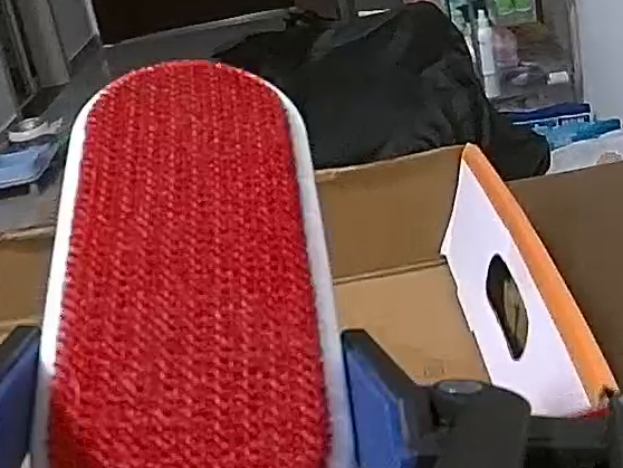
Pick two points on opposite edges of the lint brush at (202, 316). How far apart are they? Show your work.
Physical size ~ 4.7 cm
Edge pixels: (43, 319), (336, 314)
Size in the image = sqrt((336 - 43)**2 + (319 - 314)**2) = 293 px
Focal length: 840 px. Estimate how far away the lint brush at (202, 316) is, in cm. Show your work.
Depth = focal length * physical size / size in the image = 840 * 4.7 / 293 = 13.5 cm
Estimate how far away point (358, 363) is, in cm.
11.8
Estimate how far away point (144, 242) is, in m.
0.14
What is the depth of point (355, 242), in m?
0.45
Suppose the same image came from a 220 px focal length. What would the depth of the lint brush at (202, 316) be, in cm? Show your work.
Depth = focal length * physical size / size in the image = 220 * 4.7 / 293 = 3.5 cm
